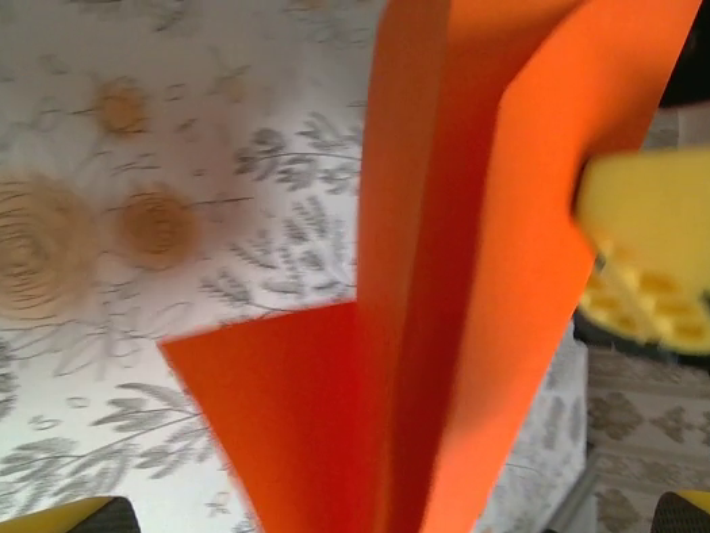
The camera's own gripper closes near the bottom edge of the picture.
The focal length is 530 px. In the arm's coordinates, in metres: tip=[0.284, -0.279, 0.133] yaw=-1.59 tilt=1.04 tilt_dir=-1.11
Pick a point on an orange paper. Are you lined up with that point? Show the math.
Orange paper: at (386, 420)
Going straight down, the gripper lands at: (298, 493)
Error right in the image ≈ 0.007 m
Error up in the image ≈ 0.015 m
Image right, in the arm's axes = (cos(yaw), sin(yaw)) = (cos(-1.59), sin(-1.59)) = (-0.019, -1.000)
Image up, in the arm's axes = (-sin(yaw), cos(yaw)) = (1.000, -0.019)
Move = error right × image right + error up × image up = 0.007 × (-0.019, -1.000) + 0.015 × (1.000, -0.019) = (0.015, -0.007) m
Target = tip + move = (0.284, -0.279) + (0.015, -0.007) = (0.299, -0.286) m
Distance to move = √(0.015² + (-0.007)²) = 0.017 m
Lined up (within 0.02 m)? 0.017 < 0.02, so yes
